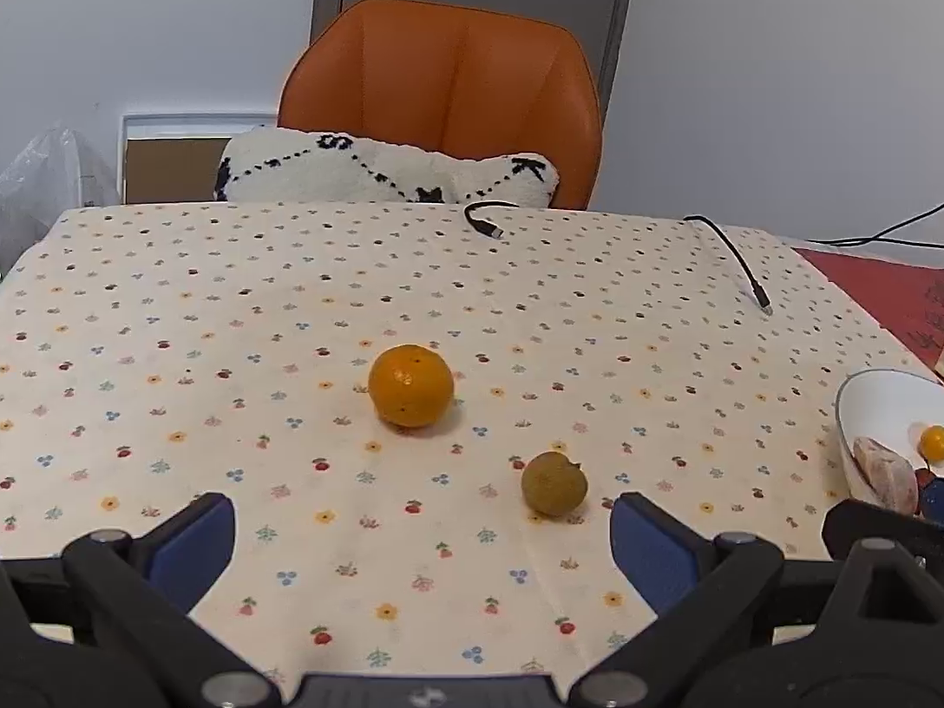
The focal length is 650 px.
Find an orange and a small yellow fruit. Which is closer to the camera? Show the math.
Orange: at (411, 381), depth ≈ 28.8 cm
Small yellow fruit: at (551, 482), depth ≈ 25.7 cm
Compare the depths: 25.7 < 28.8
Answer: small yellow fruit
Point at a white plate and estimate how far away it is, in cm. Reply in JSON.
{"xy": [888, 404], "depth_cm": 33.1}
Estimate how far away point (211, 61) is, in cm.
148.1
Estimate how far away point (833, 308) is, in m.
0.507
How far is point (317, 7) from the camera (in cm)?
146.5
